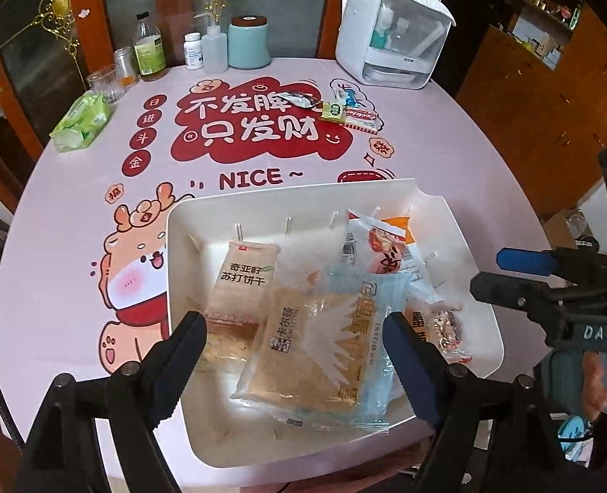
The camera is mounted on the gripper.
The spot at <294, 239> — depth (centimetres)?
about 32.2 centimetres
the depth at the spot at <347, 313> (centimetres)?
about 21.5 centimetres
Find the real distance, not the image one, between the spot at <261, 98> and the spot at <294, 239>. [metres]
about 0.338 metres
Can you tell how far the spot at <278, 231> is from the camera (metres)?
about 0.309 metres
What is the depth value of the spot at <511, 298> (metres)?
about 0.113 metres
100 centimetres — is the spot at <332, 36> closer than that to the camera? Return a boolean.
true
